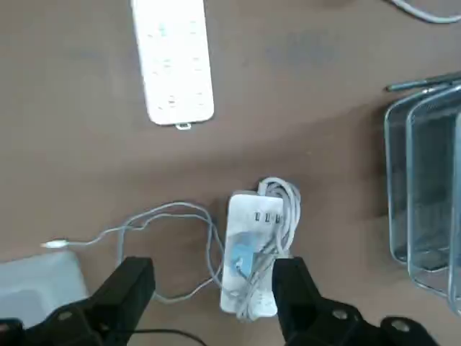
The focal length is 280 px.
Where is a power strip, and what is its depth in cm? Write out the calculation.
Position in the image: (170, 27)
Edge pixels: (140, 66), (209, 59)
Size in the image = sqrt((209 - 140)^2 + (66 - 59)^2) = 69 px
Physical size: about 8.3 cm
Distance from the camera = focal length * physical size / size in the image = 280 * 8.3 / 69 = 33.7 cm
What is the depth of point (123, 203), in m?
0.380
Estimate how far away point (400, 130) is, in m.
0.385
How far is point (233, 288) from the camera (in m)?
0.403
